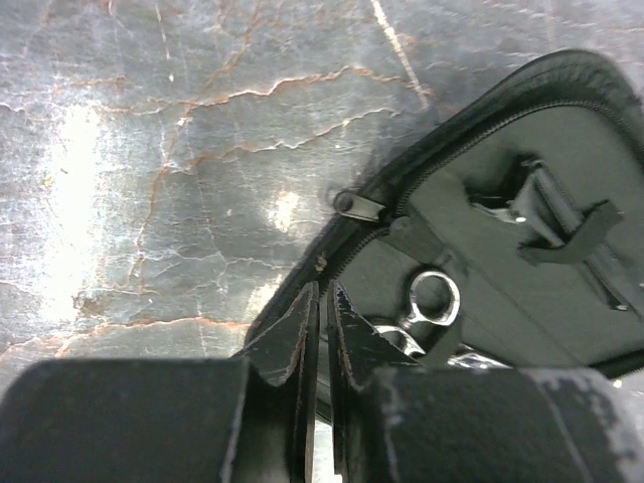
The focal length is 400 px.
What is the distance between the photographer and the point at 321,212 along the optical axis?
16.8 cm

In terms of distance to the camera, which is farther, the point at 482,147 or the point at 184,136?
the point at 482,147

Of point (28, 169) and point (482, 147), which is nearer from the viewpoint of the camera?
point (28, 169)

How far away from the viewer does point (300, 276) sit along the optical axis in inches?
6.73

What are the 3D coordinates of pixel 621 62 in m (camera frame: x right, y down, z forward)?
(0.157, -0.097, 0.209)

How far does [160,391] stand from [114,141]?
4.94 inches

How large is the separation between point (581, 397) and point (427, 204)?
157mm

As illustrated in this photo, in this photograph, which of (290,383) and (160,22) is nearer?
(290,383)

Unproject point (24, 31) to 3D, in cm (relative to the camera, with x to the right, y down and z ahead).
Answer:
(-9.1, -6.3, 11.7)

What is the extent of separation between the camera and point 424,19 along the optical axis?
162 millimetres

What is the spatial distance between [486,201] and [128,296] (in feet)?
0.519

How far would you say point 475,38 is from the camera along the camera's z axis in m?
0.173

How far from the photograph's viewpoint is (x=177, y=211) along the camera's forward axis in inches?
5.78

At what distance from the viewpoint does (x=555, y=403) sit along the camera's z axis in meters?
0.032

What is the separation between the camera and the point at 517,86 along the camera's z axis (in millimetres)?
157

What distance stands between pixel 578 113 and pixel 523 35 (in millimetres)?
51

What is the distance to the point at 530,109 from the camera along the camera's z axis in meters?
0.154
